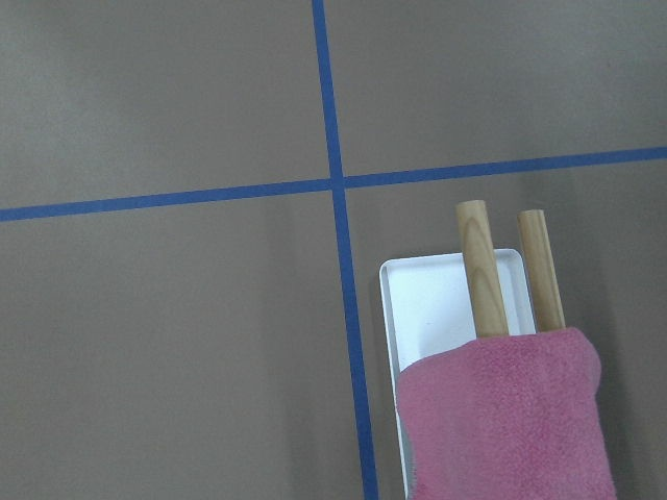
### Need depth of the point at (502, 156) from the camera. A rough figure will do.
I'd estimate 38 centimeters.

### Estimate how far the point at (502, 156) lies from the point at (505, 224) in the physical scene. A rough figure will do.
It comes to 6 centimeters.

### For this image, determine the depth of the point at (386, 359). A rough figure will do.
Somewhere near 35 centimeters.

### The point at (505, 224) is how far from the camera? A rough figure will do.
Looks like 37 centimeters.

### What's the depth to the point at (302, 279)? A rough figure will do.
Approximately 36 centimeters.

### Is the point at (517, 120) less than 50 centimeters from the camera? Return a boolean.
true

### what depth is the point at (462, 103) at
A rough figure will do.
I'd estimate 39 centimeters.

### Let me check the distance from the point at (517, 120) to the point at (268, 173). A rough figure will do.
I'd say 20 centimeters.

